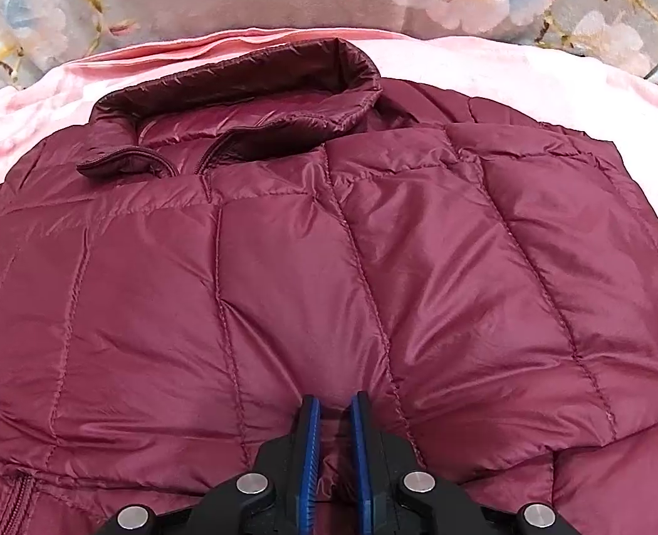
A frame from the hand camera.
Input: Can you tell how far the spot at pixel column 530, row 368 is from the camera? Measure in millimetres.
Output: around 103mm
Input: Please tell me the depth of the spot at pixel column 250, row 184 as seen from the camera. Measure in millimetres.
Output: around 179mm
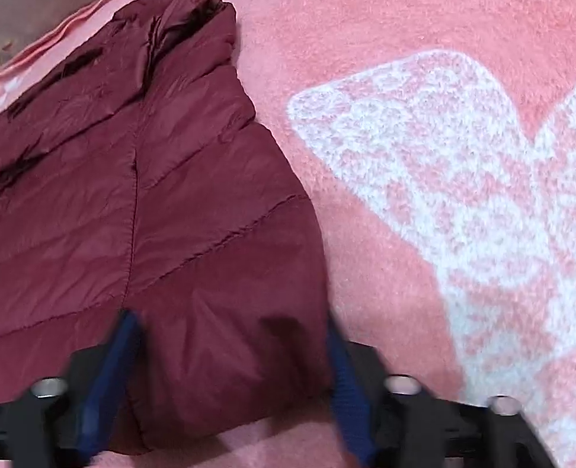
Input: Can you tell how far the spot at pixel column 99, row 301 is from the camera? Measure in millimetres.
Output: around 137mm
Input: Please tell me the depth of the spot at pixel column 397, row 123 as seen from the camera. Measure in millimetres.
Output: around 159mm
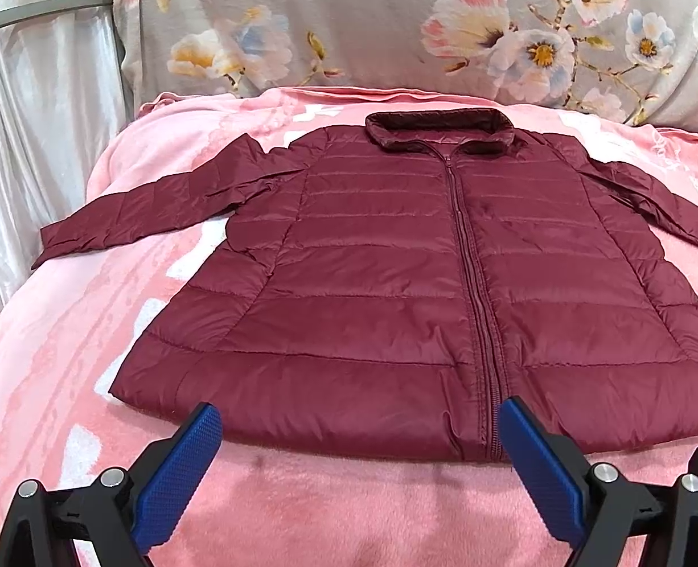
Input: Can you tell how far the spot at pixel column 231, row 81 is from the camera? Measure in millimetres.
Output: around 677mm
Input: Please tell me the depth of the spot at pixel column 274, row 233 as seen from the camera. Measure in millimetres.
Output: around 344mm
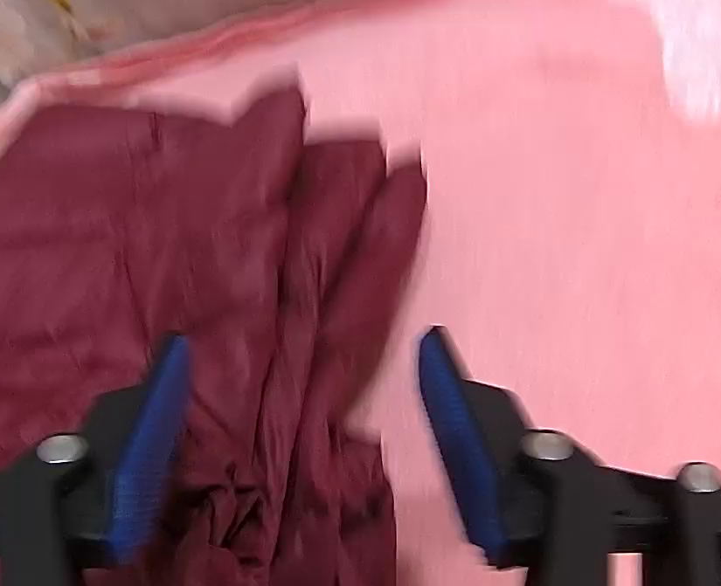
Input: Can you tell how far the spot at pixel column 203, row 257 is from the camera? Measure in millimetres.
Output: around 200mm
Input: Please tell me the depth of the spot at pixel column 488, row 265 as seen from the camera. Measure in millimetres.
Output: around 258mm
